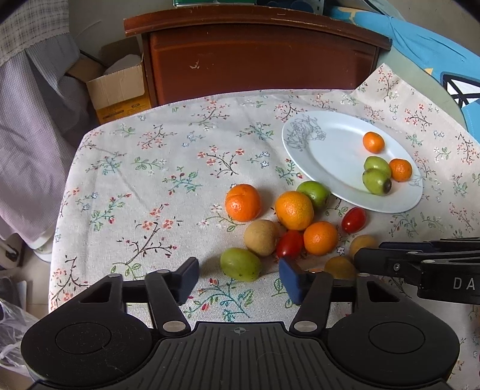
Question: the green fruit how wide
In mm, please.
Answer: approx. 31 millimetres

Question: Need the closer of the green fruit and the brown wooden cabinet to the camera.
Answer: the green fruit

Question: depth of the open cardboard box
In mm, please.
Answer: approx. 365 millimetres

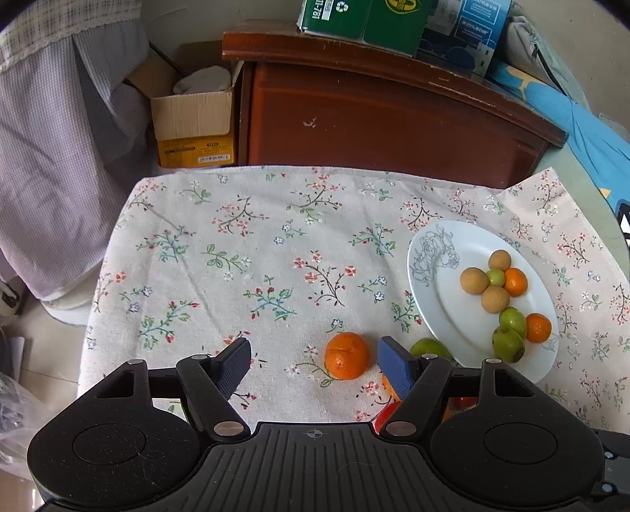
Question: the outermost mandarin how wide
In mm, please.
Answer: approx. 33 millimetres

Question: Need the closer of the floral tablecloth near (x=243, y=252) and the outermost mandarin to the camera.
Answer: the outermost mandarin

